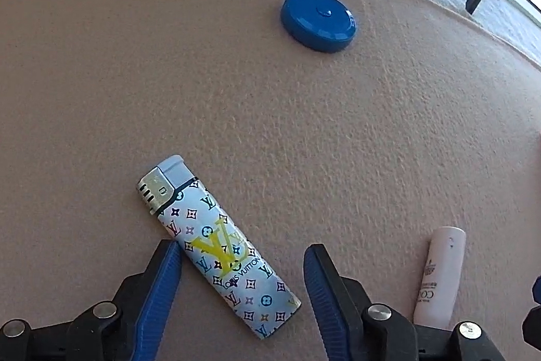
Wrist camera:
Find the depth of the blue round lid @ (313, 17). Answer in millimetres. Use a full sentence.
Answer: The camera sees the blue round lid @ (313, 17) at a depth of 180 mm.
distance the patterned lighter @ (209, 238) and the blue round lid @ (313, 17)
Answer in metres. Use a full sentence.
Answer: The vector from the patterned lighter @ (209, 238) to the blue round lid @ (313, 17) has a length of 0.145 m.
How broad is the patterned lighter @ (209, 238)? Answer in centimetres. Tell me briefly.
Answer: In reality, the patterned lighter @ (209, 238) is 2.2 cm wide.
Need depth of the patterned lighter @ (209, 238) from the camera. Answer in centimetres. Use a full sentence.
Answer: From the viewpoint of this photo, the patterned lighter @ (209, 238) is 11.7 cm away.
